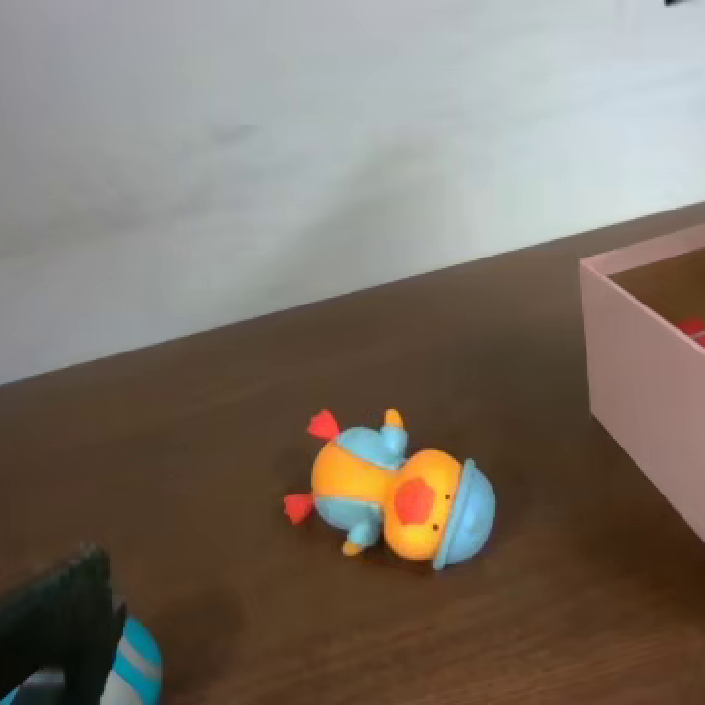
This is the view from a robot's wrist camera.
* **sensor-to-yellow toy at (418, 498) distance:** 0.291 m.
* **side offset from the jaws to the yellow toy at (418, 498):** Left: 0.004 m.
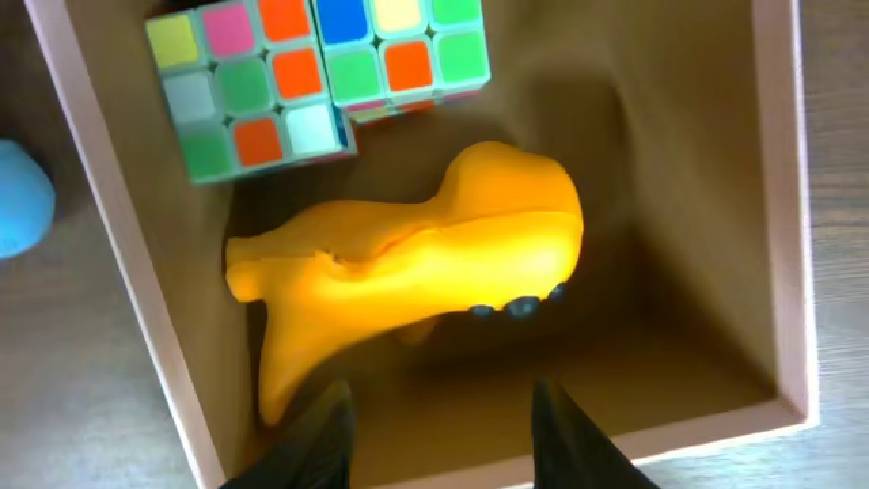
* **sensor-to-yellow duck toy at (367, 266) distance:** 0.155 m.
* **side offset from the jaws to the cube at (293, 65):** Left: 0.048 m.
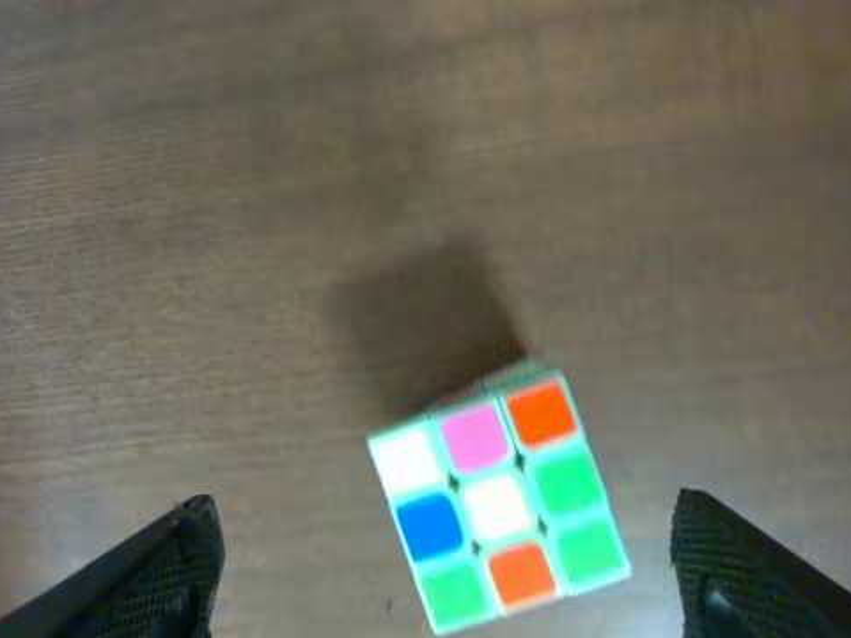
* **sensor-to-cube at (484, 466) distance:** 0.145 m.
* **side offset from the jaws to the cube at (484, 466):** Right: 0.013 m.
